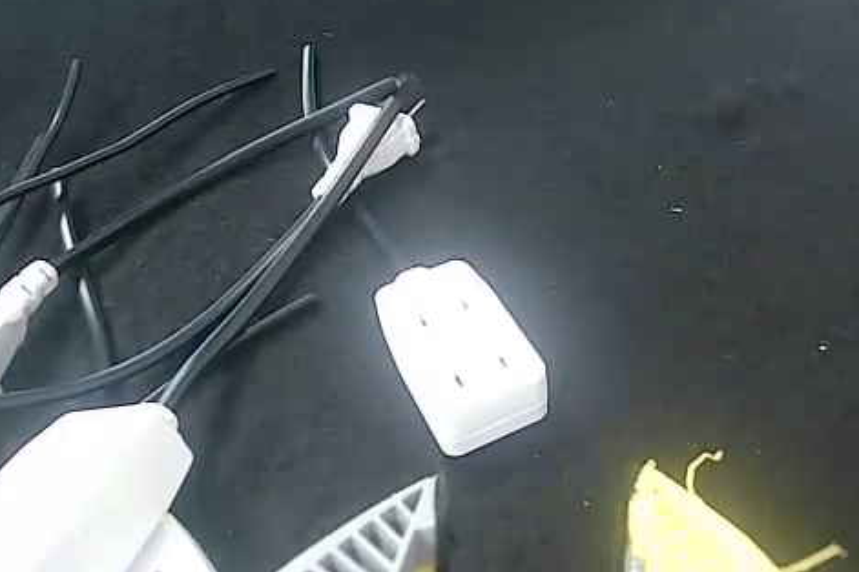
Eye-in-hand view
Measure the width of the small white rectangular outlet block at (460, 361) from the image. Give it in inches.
~1.3in
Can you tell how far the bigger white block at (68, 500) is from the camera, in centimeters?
~16.1cm
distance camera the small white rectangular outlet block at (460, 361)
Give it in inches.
~8.0in
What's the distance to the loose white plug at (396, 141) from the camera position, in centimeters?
~27.0cm
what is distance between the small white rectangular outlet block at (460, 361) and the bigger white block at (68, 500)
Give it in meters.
~0.088m
